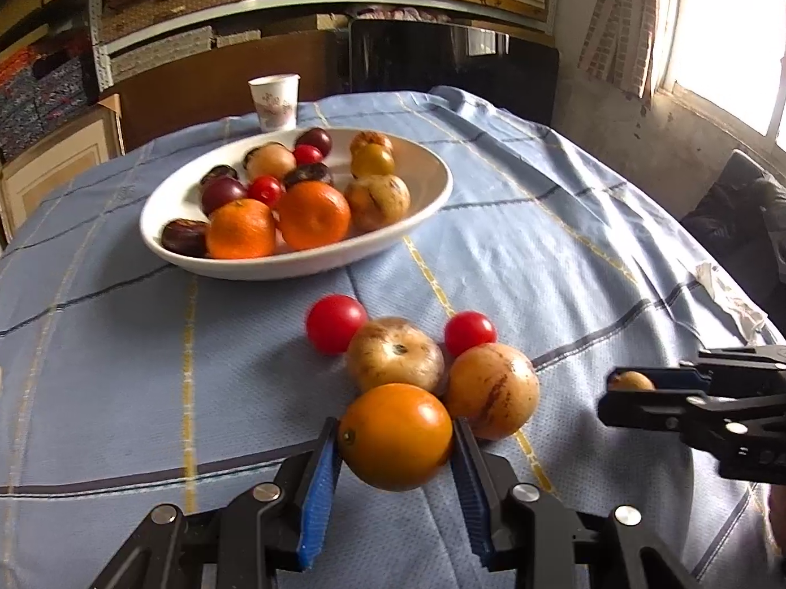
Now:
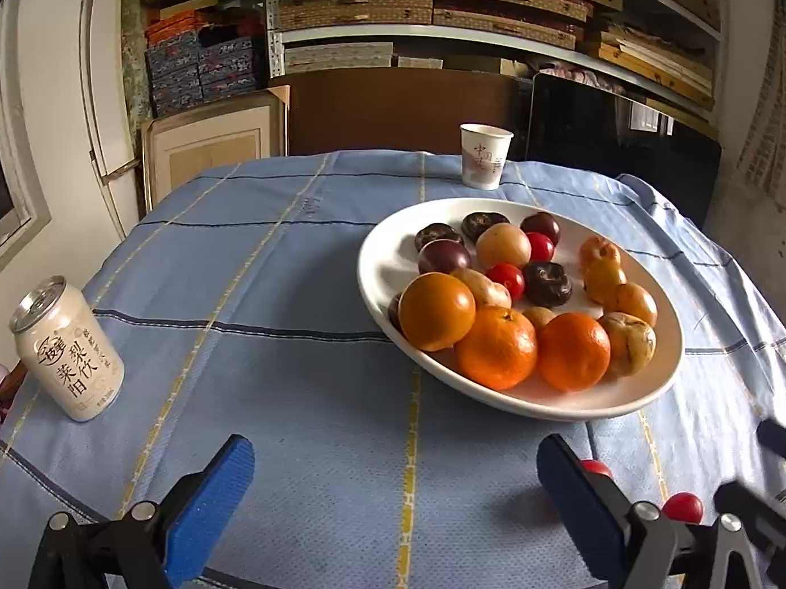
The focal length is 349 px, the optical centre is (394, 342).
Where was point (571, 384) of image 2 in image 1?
[308, 239]
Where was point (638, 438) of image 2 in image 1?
[413, 279]
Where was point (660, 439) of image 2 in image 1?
[444, 276]
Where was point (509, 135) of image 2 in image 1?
[293, 77]
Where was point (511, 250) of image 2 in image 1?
[271, 163]
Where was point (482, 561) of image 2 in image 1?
[253, 412]
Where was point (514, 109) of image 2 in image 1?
[334, 59]
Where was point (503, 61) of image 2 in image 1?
[320, 17]
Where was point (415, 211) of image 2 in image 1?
[199, 163]
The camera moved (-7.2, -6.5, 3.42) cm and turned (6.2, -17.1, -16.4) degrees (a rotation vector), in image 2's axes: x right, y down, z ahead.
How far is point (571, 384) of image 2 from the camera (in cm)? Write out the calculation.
Same point in image 1: (308, 239)
Lens distortion: too large to triangulate
Depth by eye ≈ 17.5 cm
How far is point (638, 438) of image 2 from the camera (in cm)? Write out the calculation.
Same point in image 1: (413, 279)
Lens distortion: too large to triangulate
Depth by eye ≈ 17.9 cm
